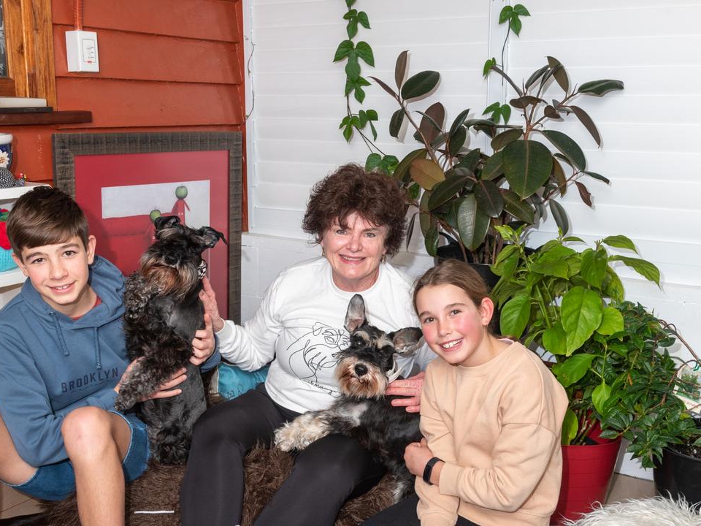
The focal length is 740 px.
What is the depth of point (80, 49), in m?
2.945
